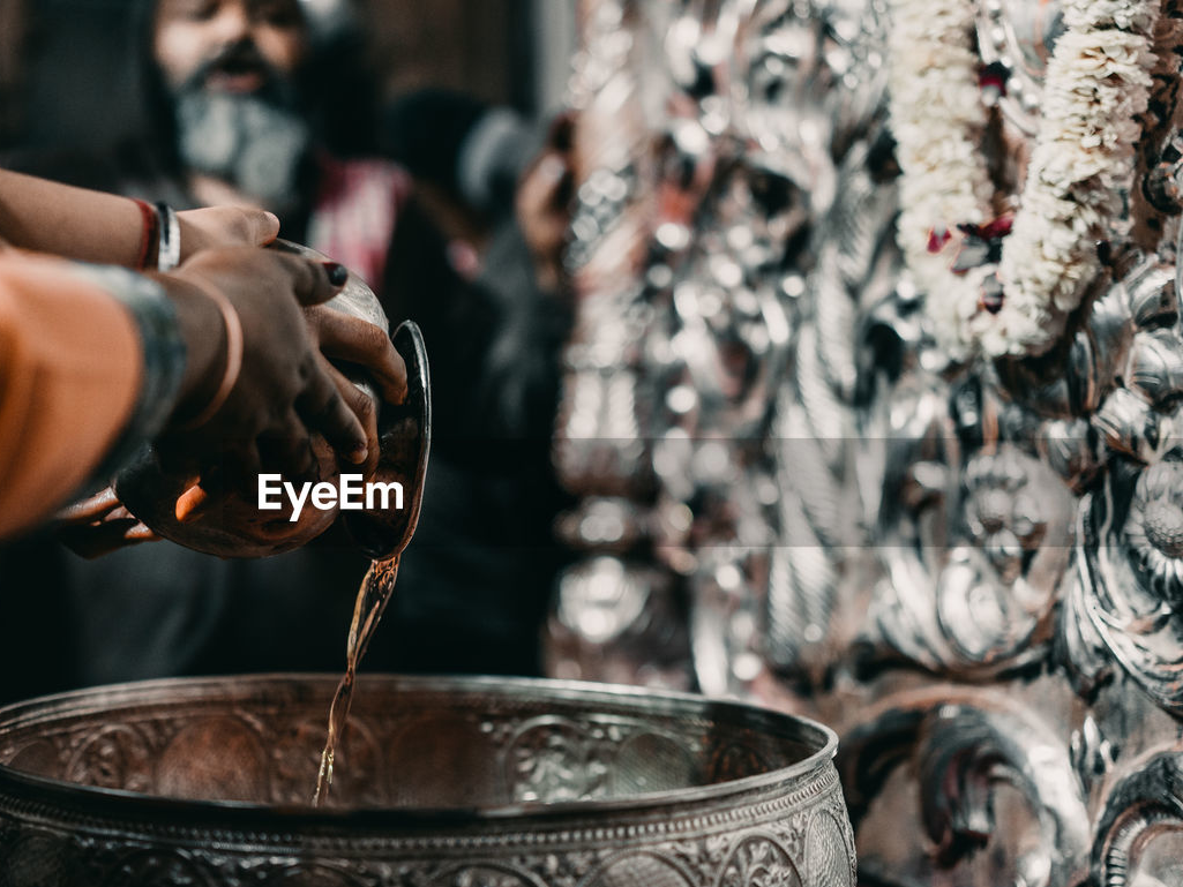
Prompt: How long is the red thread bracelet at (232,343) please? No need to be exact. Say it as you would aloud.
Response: sixty-two millimetres

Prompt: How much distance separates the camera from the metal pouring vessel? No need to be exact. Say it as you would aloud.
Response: one thousand sixty-seven millimetres

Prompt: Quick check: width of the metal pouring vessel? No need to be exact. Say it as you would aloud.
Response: one hundred sixty millimetres

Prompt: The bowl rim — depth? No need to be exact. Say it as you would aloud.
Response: nine hundred four millimetres

